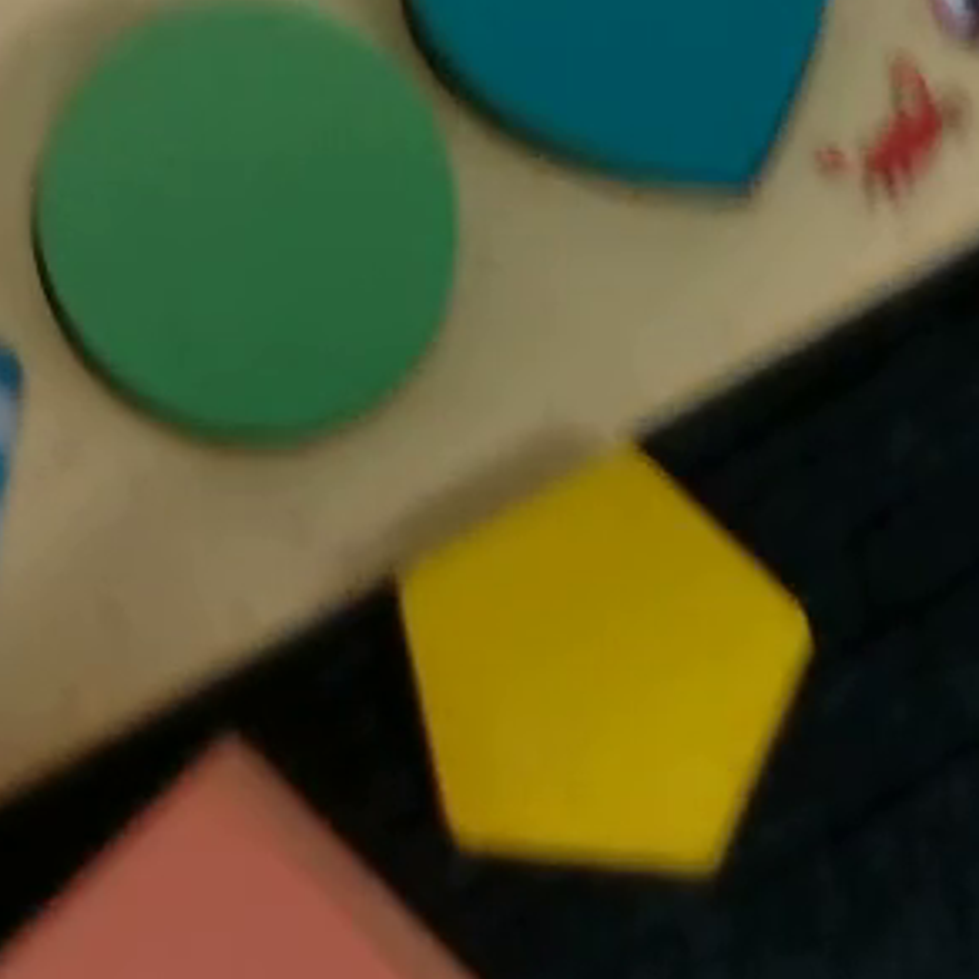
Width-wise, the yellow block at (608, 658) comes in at 3 centimeters.
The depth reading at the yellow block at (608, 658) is 17 centimeters.
